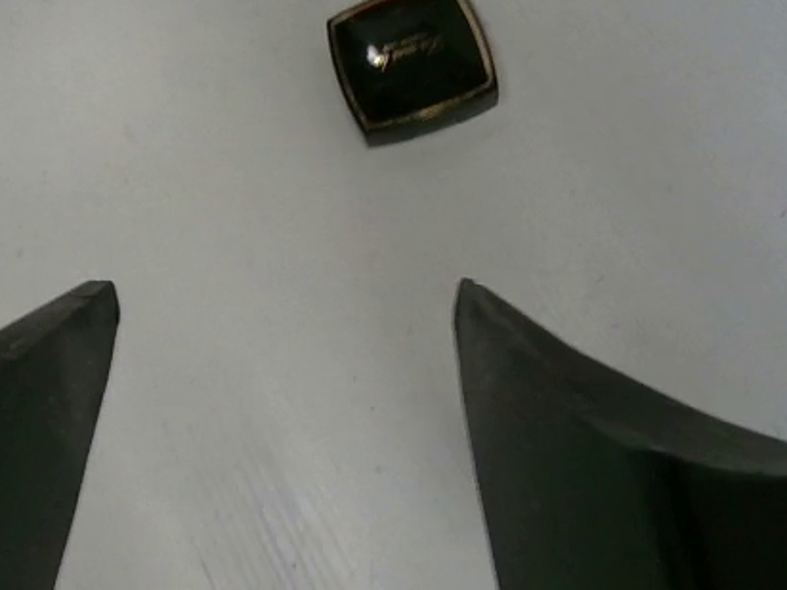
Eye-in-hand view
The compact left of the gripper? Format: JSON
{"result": false}
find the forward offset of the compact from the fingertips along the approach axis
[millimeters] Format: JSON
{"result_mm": 180}
